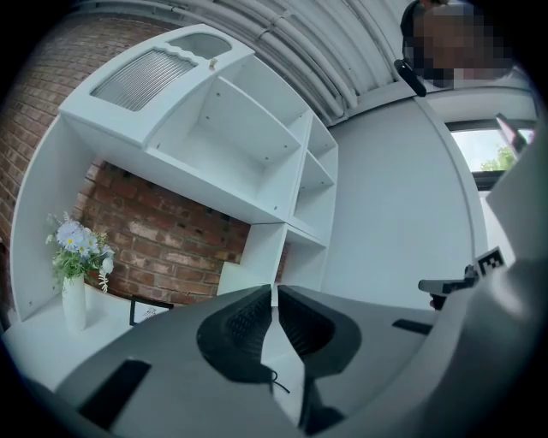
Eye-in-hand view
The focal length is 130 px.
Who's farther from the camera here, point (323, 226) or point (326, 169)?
point (326, 169)

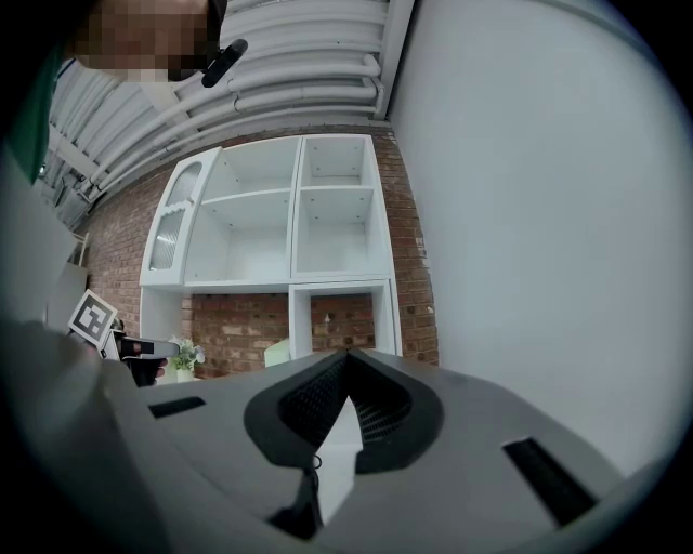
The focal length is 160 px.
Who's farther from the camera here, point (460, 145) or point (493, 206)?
point (460, 145)

